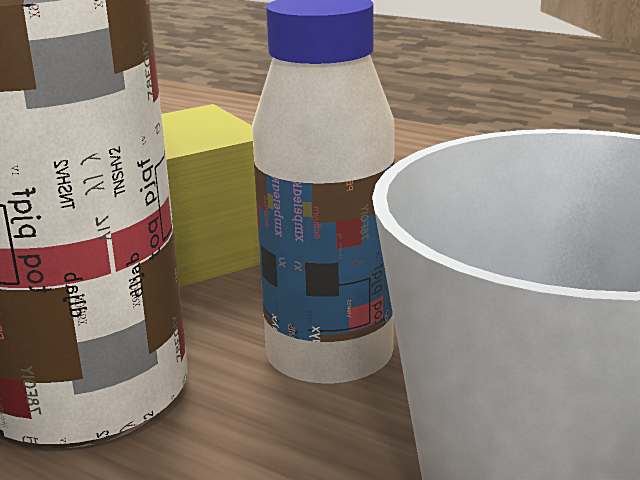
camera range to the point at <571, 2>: 184.9 inches.
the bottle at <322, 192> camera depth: 10.5 inches.
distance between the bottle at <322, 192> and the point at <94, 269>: 2.6 inches.
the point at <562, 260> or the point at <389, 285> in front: The point at <389, 285>.
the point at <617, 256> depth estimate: 9.6 inches.
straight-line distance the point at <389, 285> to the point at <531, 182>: 2.4 inches.
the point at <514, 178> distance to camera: 9.5 inches.
